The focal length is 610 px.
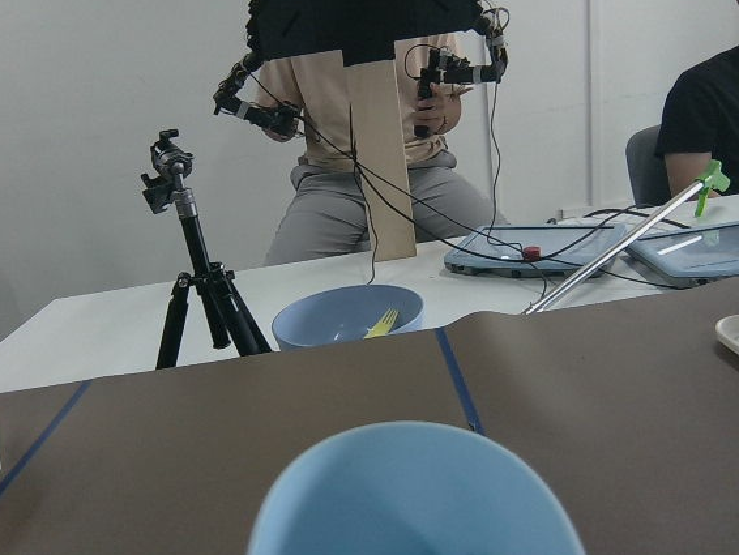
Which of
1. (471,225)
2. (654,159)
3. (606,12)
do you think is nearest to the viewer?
(471,225)

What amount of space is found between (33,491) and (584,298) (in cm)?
76.0

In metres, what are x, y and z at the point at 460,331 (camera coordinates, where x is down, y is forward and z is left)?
(0.058, 0.658, -0.098)

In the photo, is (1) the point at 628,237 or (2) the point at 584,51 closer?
(1) the point at 628,237

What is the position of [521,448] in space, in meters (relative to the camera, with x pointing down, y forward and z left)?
(0.129, 0.459, -0.115)

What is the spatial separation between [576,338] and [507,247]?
535 mm

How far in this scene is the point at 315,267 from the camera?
129.3 centimetres

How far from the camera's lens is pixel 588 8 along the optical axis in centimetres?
236.9

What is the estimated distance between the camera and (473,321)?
0.672 metres

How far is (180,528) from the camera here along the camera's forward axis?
0.428 metres

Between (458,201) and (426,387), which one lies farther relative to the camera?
(458,201)

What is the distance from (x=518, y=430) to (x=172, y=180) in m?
0.464

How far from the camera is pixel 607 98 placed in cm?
248.3

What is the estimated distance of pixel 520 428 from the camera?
48.2 centimetres

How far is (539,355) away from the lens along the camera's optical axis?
0.588 metres

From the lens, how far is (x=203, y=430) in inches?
21.59

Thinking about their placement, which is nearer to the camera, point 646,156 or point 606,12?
point 646,156

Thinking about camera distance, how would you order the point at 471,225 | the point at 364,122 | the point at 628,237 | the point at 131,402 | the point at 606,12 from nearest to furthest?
the point at 131,402
the point at 628,237
the point at 364,122
the point at 471,225
the point at 606,12

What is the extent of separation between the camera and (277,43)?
1.131 m

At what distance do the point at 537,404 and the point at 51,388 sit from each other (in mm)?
523

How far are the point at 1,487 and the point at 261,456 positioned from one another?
0.225 meters

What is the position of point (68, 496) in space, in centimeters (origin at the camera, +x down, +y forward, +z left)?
(17.6, 48.2, 24.1)

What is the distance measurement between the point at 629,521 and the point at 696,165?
52.87 inches
